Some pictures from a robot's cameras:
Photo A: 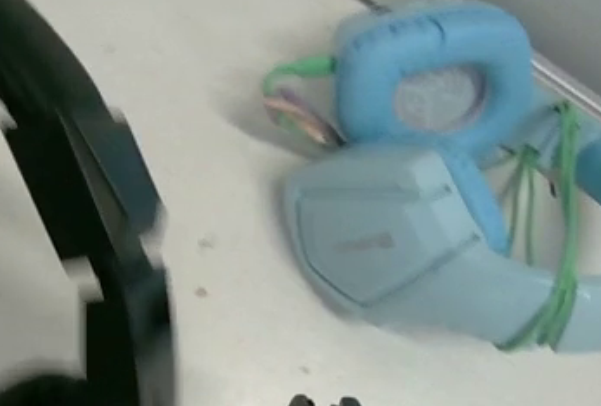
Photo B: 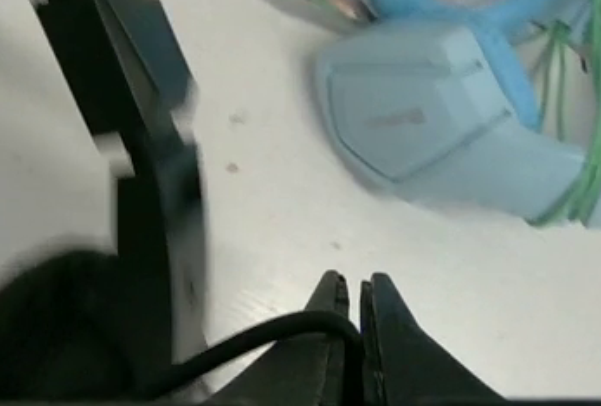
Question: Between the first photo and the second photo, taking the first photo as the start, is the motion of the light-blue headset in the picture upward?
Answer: yes

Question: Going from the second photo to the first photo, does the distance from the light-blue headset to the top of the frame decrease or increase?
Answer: increase

